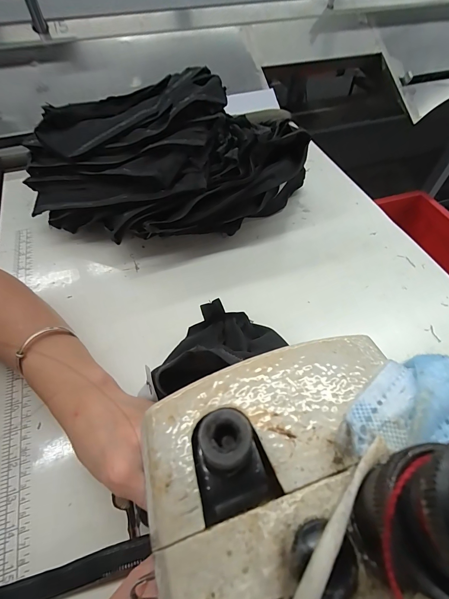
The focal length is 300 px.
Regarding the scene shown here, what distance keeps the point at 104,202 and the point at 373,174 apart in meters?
1.398

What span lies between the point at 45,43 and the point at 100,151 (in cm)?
66.4

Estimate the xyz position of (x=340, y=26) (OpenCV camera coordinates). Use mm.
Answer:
(324, -763, 842)

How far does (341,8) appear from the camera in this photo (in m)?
0.875

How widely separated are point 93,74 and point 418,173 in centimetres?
128.7

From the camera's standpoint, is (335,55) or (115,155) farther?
(335,55)

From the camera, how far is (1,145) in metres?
0.634

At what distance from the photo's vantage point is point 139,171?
0.343m

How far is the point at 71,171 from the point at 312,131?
5.435 ft

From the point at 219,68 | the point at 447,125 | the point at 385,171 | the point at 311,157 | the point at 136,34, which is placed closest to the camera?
the point at 311,157

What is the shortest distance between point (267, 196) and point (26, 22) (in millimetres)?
910

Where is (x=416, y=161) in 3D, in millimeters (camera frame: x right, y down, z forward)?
(821, -592, 1285)

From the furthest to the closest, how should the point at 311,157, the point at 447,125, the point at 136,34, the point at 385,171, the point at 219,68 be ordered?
the point at 385,171
the point at 447,125
the point at 219,68
the point at 136,34
the point at 311,157

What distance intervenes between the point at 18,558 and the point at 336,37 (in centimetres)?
119.9

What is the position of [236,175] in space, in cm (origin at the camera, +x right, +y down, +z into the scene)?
(1.4, -14.6, 35.6)

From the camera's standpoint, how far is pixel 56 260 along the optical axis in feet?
1.304

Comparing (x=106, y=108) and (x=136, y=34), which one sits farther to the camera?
(x=136, y=34)

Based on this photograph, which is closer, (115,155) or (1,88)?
(115,155)

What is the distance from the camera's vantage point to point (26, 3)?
0.736 m

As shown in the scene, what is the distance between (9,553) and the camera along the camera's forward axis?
224 millimetres

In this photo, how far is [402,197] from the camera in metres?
0.978

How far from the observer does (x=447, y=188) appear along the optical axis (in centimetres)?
145.8

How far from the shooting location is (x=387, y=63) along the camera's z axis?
0.840 metres
